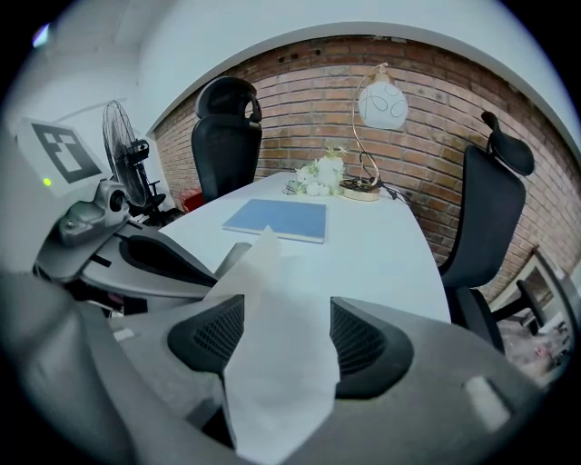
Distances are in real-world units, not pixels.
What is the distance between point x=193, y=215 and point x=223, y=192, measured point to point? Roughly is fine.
17 cm
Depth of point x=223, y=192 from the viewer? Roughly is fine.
48 cm
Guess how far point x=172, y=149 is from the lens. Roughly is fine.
127 cm
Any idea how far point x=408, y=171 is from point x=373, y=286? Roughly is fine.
61 cm
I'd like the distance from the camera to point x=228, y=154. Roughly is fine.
42 cm
